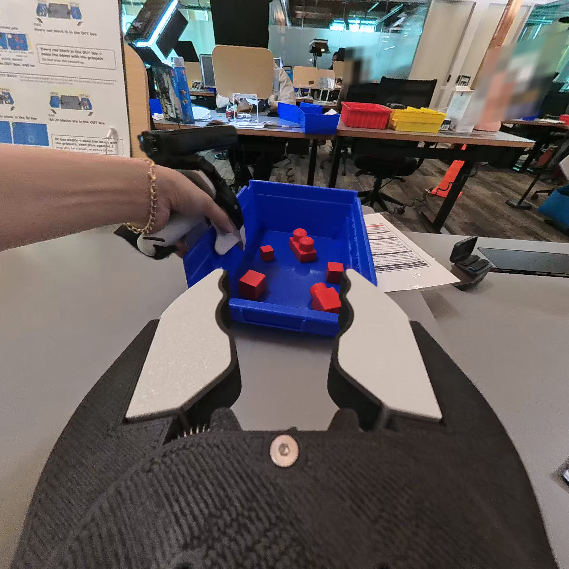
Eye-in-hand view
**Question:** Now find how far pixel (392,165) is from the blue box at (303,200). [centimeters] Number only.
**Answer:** 185.7

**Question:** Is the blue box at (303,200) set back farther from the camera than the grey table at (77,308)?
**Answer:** Yes

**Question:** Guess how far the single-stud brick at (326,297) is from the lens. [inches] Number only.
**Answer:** 12.9

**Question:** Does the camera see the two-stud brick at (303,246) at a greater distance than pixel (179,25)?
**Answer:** No

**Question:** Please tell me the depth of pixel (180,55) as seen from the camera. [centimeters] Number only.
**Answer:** 306.8

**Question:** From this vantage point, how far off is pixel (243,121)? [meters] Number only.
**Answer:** 1.640

